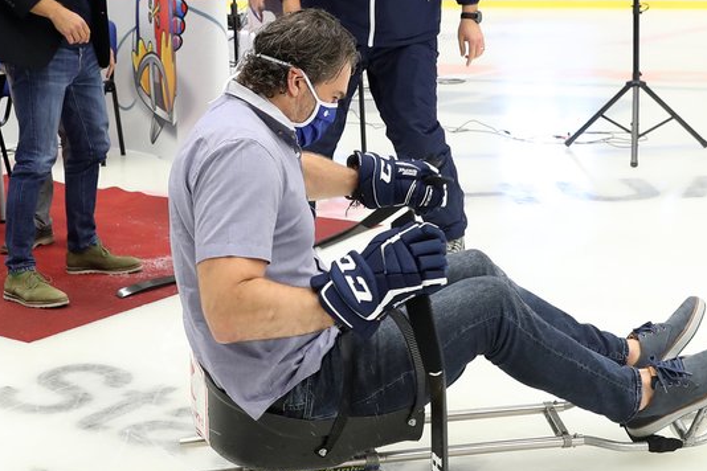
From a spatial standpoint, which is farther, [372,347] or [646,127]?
[646,127]

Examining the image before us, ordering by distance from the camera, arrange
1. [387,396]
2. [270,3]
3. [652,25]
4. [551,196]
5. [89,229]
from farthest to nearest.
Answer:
1. [652,25]
2. [270,3]
3. [551,196]
4. [89,229]
5. [387,396]

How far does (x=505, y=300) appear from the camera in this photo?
85.6 inches

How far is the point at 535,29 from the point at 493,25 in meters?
0.83

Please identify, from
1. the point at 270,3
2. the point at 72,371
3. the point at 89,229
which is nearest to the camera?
the point at 72,371

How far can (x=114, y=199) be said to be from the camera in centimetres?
523

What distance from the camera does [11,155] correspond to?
6.29 meters

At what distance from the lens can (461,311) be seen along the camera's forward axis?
2146 mm

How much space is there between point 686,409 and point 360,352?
74cm

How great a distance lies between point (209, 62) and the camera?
5.69m

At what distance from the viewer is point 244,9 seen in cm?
1306

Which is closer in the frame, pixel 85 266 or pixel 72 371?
pixel 72 371

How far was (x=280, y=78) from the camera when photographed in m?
1.95

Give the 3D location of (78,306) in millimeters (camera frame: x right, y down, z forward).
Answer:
(-817, 209, 3660)

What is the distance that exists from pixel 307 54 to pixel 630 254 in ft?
7.86

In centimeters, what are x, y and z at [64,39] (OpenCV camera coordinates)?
(-85, -57, 355)

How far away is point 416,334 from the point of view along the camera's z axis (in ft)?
6.35

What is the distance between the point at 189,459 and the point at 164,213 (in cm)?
246

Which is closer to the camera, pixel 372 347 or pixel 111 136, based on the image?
pixel 372 347

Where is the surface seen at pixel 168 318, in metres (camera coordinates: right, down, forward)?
(-0.53, 0.24, 3.55)

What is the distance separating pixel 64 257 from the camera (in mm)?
4287

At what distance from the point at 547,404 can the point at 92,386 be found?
3.65ft

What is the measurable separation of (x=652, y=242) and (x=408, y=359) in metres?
2.34
